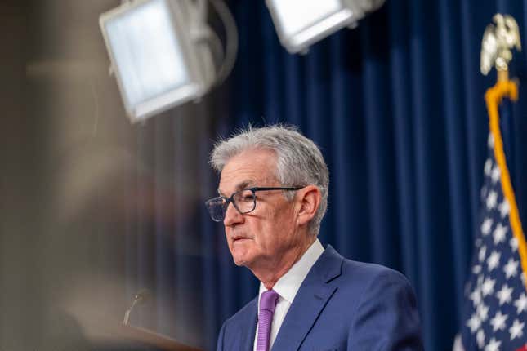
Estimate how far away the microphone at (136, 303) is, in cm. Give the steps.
Edge pixels: (147, 289), (122, 322)
Physical size across the view: about 13.7 cm
Apparent size = sqrt((147 - 122)^2 + (322 - 289)^2) = 41 px
Focal length: about 1660 px
Depth = focal length * physical size / apparent size = 1660 * 13.7 / 41 = 554.7 cm
